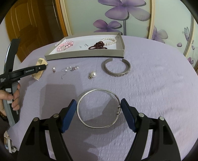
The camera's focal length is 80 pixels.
Between point (132, 22) and point (34, 93), what's closest to the camera?
point (34, 93)
Between point (160, 60) and point (83, 35), what's closest to the camera?
point (160, 60)
Between point (78, 63) and point (137, 104), what's closest to the camera?
point (137, 104)
In this picture, how far from the camera is point (91, 36)? [centimetres] Just the number.
33.3
What is the direct line distance between point (132, 22) and point (160, 60)? [centimetres] Just the number.
55.3
How far do you reckon point (137, 104) is from point (34, 93)? [centimetres] Just the number.
25.7
